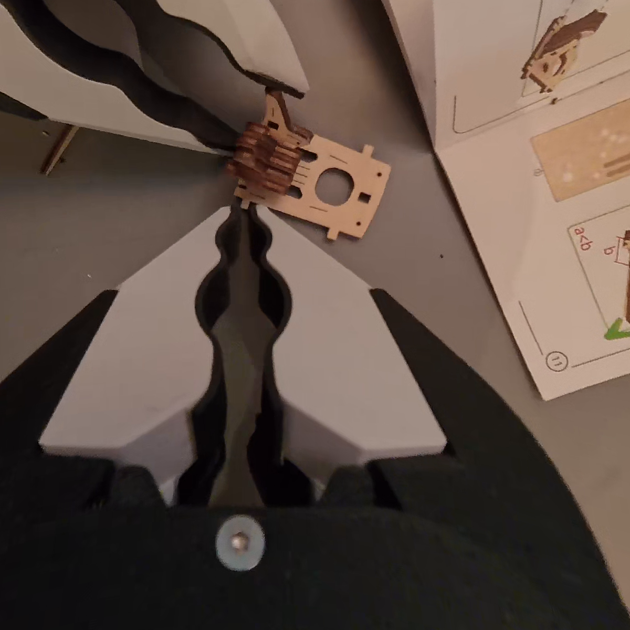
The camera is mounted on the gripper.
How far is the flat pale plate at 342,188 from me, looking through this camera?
~14.8 cm

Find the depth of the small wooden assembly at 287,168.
~13.3 cm

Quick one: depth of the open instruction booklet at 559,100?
~14.2 cm

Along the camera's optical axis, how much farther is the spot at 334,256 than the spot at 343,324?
~6.2 cm

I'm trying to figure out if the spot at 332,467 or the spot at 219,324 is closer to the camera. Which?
The spot at 332,467

